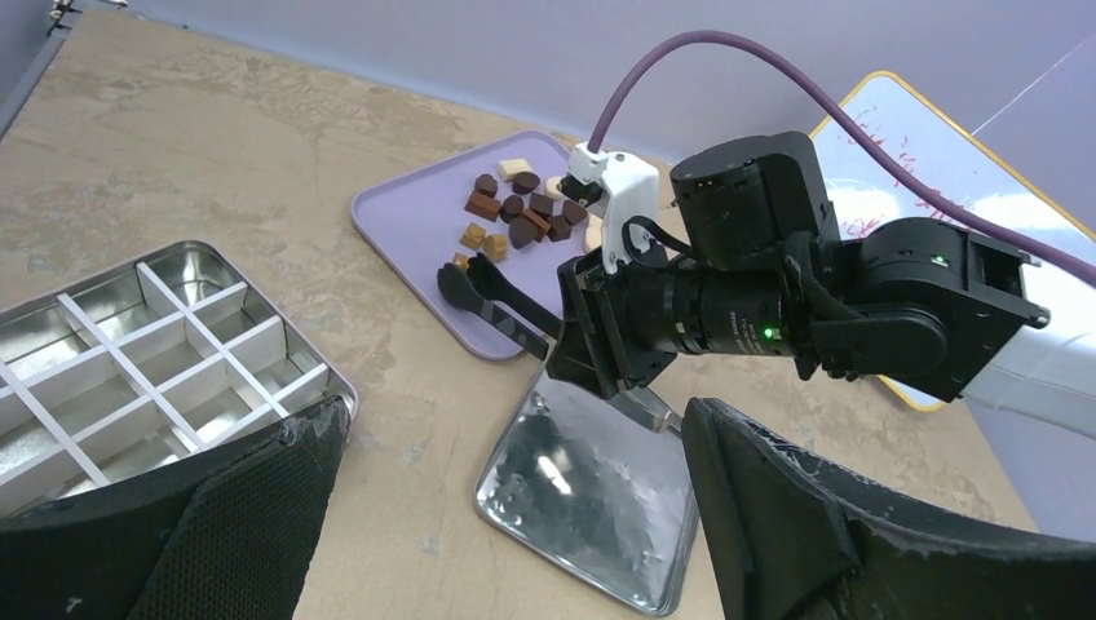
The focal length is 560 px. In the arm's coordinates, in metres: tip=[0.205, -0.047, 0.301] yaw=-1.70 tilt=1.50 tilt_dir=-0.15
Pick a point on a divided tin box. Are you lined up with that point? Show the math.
Divided tin box: pixel (141, 355)
Going straight down, the gripper lands at: (374, 606)
Error right in the picture: about -0.179 m
Error up in the picture: about 0.127 m
Picture right, in the arm's axes = (cos(yaw), sin(yaw)) = (cos(-1.70), sin(-1.70)) = (-0.129, -0.992)
Picture up, in the arm's axes = (-sin(yaw), cos(yaw)) = (0.992, -0.129)
Move = error right * picture right + error up * picture up = -0.179 * (-0.129, -0.992) + 0.127 * (0.992, -0.129) = (0.149, 0.161) m
New position = tip + move = (0.205, -0.047) + (0.149, 0.161) = (0.354, 0.114) m
Distance to move = sqrt(0.149^2 + 0.161^2) = 0.219 m
Lined up (within 0.02 m)? 0.219 >= 0.02, so no
